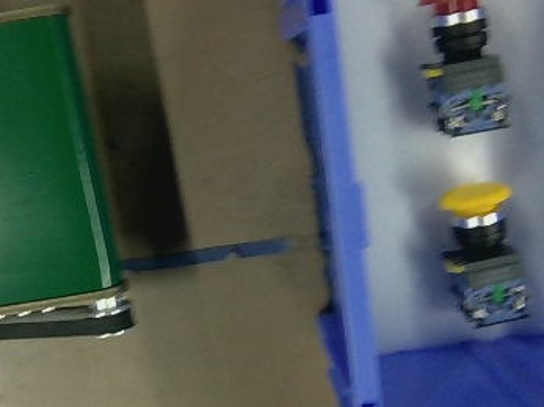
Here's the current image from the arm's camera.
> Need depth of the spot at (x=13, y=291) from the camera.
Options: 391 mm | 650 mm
391 mm
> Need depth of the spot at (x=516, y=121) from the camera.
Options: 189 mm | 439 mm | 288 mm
439 mm
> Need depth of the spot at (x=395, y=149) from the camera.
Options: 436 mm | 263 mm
436 mm
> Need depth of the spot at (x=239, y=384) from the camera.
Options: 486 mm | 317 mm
486 mm
